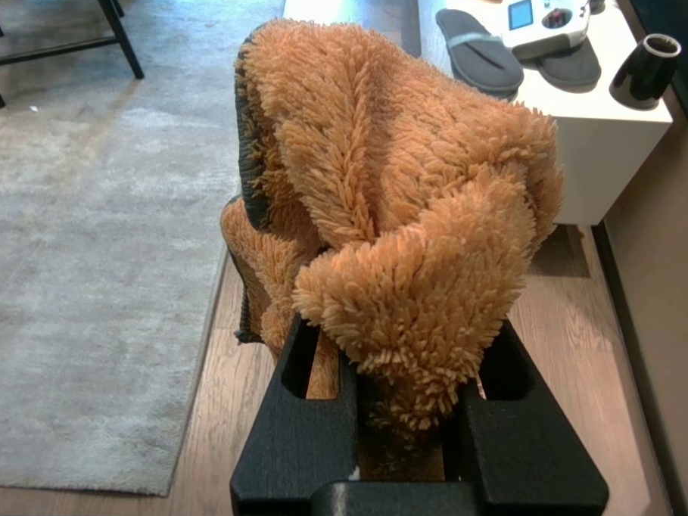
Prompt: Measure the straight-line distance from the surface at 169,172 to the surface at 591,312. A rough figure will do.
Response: The surface at 169,172 and the surface at 591,312 are 113 cm apart.

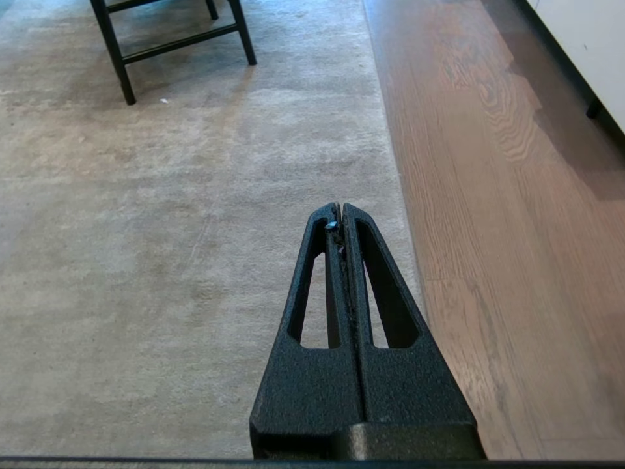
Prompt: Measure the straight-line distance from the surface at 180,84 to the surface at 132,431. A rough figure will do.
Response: The surface at 180,84 and the surface at 132,431 are 102 cm apart.

